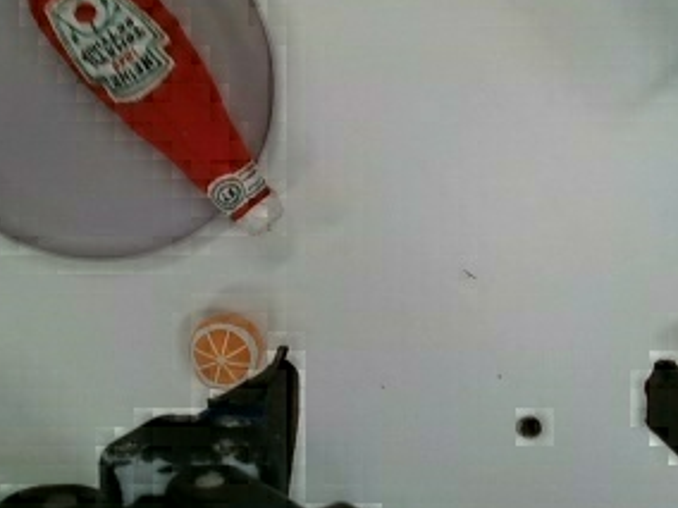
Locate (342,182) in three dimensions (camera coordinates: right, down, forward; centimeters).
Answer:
(0.3, -5.0, 51.6)

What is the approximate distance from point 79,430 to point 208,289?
0.13 metres

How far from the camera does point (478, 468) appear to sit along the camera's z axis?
1.638 ft

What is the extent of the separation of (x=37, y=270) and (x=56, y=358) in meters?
0.06

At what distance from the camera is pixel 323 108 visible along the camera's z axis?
0.51m

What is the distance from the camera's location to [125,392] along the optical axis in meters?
0.50

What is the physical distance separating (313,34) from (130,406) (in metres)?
0.28

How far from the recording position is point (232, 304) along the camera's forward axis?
1.664 ft

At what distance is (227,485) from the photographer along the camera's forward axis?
0.10 m

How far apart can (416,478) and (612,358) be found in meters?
0.16

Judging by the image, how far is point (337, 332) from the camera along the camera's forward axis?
51.1cm

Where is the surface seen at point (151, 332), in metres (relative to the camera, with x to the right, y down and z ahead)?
(-0.128, 0.054, 0.503)

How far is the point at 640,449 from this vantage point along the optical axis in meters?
0.50

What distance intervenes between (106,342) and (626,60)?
399 millimetres

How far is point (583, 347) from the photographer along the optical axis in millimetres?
513

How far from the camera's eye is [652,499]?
19.36 inches

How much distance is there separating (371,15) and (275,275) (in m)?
0.19

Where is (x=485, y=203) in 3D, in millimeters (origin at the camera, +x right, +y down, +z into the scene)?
(103, -35, 519)
